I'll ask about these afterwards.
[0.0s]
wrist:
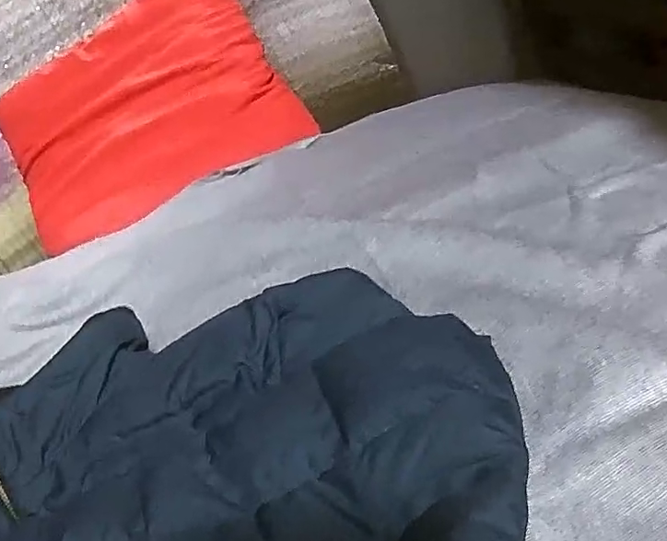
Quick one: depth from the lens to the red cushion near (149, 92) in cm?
68.5 centimetres

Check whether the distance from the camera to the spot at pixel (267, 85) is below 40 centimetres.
no

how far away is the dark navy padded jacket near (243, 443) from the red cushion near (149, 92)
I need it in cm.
59.3 centimetres

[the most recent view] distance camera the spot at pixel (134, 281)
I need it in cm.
49.0 centimetres

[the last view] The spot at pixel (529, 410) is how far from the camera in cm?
22.8 centimetres

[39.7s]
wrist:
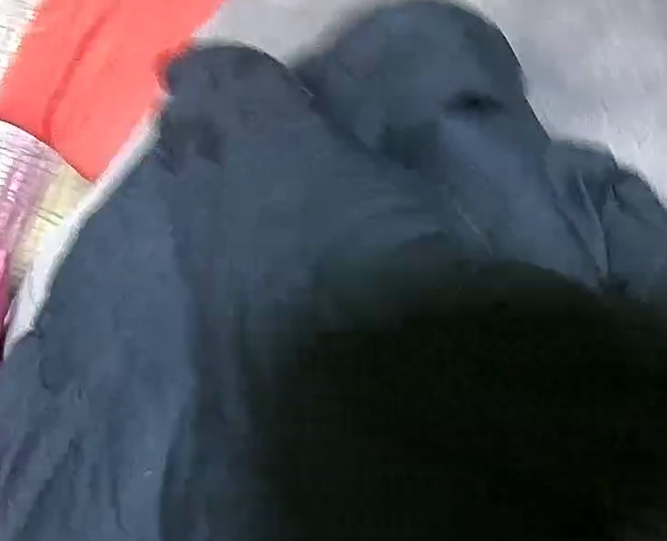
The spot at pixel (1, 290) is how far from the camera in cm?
65.2 centimetres

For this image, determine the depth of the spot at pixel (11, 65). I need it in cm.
79.1 centimetres

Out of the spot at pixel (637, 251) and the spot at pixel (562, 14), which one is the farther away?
the spot at pixel (562, 14)

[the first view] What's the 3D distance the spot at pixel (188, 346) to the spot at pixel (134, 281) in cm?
22.5 centimetres

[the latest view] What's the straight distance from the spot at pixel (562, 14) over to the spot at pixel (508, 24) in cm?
2.4 centimetres

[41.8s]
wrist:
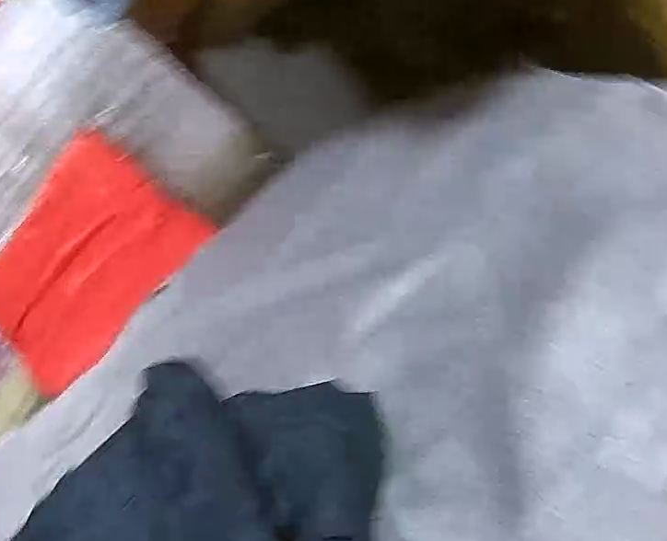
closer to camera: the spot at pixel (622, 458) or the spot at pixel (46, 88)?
the spot at pixel (622, 458)

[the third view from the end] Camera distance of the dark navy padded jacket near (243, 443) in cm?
21.7 centimetres

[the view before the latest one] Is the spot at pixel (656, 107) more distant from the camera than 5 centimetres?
yes

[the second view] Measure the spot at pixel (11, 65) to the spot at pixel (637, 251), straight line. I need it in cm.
96.3 centimetres

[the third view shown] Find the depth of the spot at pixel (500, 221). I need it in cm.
33.9 centimetres

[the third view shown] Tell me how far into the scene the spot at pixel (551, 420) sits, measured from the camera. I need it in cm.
21.6 centimetres

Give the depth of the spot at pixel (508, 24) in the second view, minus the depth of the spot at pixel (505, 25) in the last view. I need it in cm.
-56.2 centimetres

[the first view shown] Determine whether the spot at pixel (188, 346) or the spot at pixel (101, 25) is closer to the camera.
the spot at pixel (188, 346)

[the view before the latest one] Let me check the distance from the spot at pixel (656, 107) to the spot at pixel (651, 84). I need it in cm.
0.8 centimetres

